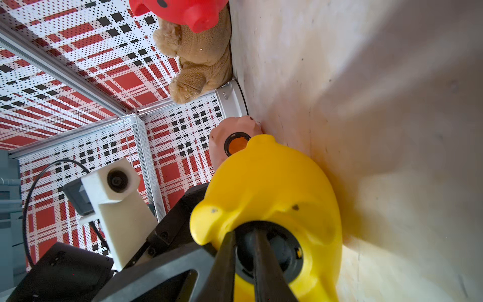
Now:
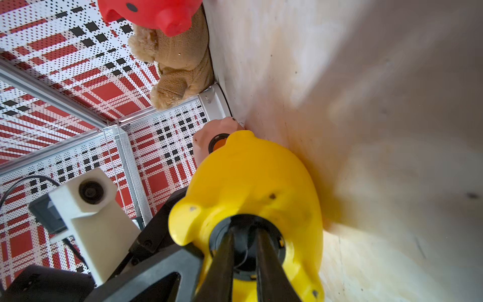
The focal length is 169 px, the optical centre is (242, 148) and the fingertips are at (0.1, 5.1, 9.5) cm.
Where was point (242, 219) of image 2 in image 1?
[260, 225]
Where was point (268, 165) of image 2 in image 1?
[291, 174]
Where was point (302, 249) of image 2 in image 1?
[321, 263]
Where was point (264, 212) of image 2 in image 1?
[284, 221]
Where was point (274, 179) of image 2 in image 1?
[297, 190]
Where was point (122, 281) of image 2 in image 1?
[143, 271]
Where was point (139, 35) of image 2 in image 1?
[164, 29]
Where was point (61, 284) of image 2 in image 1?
[84, 264]
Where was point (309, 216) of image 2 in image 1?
[332, 231]
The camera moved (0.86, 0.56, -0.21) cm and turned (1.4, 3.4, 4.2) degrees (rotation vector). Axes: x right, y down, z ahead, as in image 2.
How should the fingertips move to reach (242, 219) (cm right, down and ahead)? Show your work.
Same point in image 1: (260, 225)
Lens distortion: small
Corrected for the turn = (260, 225) rotated by (-1.4, -3.4, -4.2) degrees = (256, 228)
Shift in x = 256 − 242 = 14 px
Pixels from centre = 256 − 242 = 14 px
Depth = (focal length × move right − pixels from centre × move ahead) ÷ shift = (169 × 0.86 − 14 × (-0.21)) ÷ 14 = (145.34 − (-2.94)) ÷ 14 = 148.28 ÷ 14 = 10.6 cm
Right of the camera ≈ 0.0 cm
Down from the camera ≈ 4.2 cm
Offset = (right, down, depth) − fingertips = (0.0, 4.2, 10.6) − (0.1, 5.1, 9.5) = (-0.1, -0.9, 1.1) cm
Between the fingers? maybe
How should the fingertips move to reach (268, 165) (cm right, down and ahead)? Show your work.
Same point in image 1: (291, 174)
Lens distortion: small
Corrected for the turn = (291, 174) rotated by (-1.4, -3.4, -4.2) degrees = (282, 175)
Shift in x = 282 − 268 = 14 px
Pixels from centre = 282 − 242 = 40 px
Depth = (focal length × move right − pixels from centre × move ahead) ÷ shift = (169 × 0.86 − 40 × (-0.21)) ÷ 14 = (145.34 − (-8.4)) ÷ 14 = 153.74 ÷ 14 = 11.0 cm
Right of the camera = (x − centre x) × depth ÷ focal length = (268 − 242) × 11.0 ÷ 169 = 1.7 cm
Down from the camera = (y − centre y) × depth ÷ focal length = (165 − 148) × 11.0 ÷ 169 = 1.1 cm
Offset = (right, down, depth) − fingertips = (1.7, 1.1, 11.0) − (0.1, 5.1, 9.5) = (1.6, -4.0, 1.5) cm
Between the fingers? no
